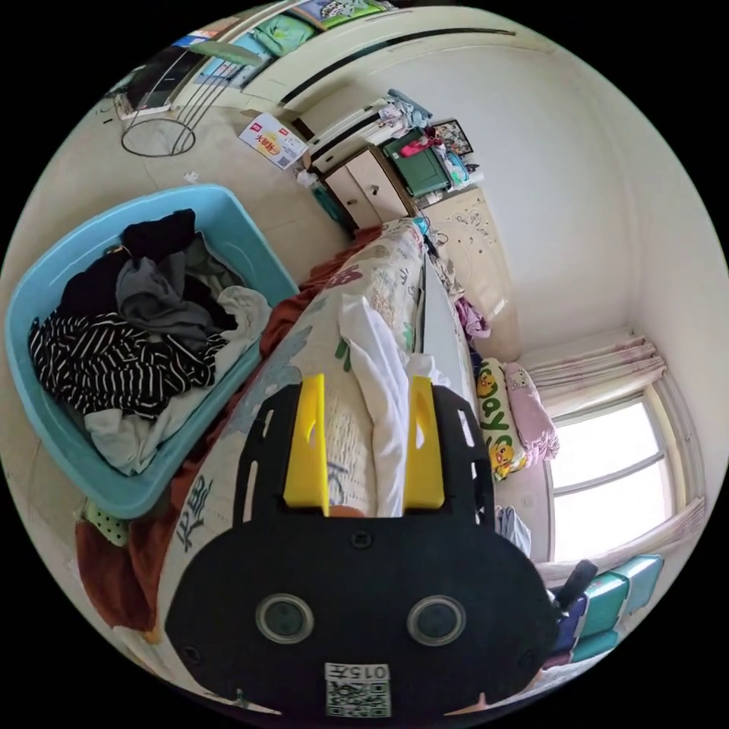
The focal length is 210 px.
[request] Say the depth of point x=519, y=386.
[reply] 159.5 cm
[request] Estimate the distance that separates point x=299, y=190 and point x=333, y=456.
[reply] 167.0 cm
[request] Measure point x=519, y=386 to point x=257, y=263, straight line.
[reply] 202.6 cm
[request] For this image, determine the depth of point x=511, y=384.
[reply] 168.0 cm
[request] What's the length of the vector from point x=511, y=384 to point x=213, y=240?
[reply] 219.6 cm
